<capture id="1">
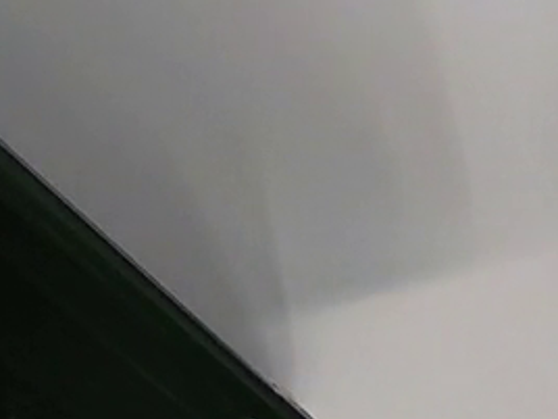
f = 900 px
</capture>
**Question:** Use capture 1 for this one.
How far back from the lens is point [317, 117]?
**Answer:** From the lens, point [317, 117] is about 16.4 cm away.

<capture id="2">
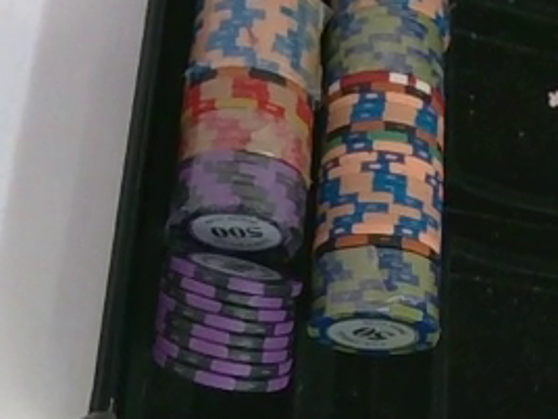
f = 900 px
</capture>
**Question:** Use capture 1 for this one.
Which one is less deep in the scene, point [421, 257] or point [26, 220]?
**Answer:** Looking at point [421, 257] and point [26, 220], the camera sits closer to point [26, 220].

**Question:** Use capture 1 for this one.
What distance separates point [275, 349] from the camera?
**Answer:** The distance from the camera to point [275, 349] is 16.4 cm.

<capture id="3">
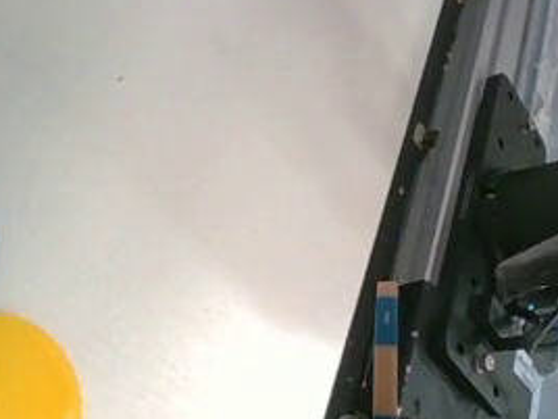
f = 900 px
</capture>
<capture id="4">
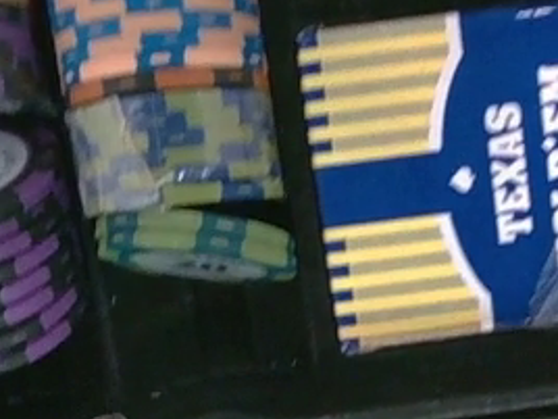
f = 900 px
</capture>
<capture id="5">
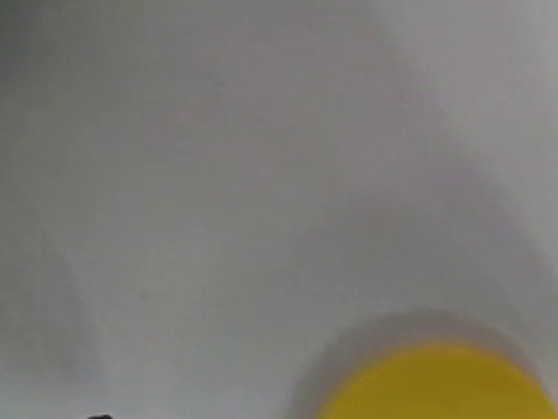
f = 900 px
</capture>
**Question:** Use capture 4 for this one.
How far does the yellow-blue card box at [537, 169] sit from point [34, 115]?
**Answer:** Measured in 3D, the distance from point [34, 115] to the yellow-blue card box at [537, 169] is 10.1 cm.

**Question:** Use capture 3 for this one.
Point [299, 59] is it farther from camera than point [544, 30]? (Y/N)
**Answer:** N.

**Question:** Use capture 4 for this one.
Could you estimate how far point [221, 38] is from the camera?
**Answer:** The distance from the camera to point [221, 38] is 17.2 cm.

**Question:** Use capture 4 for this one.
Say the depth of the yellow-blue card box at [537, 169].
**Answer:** Looking through the camera, the yellow-blue card box at [537, 169] is about 18.0 cm away.

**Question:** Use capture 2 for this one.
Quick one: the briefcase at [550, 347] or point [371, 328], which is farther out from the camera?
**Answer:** Out of point [371, 328] and the briefcase at [550, 347], the one further from the camera is the briefcase at [550, 347].

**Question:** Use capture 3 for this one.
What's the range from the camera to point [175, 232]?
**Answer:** The scene depth at point [175, 232] is 30.7 cm.

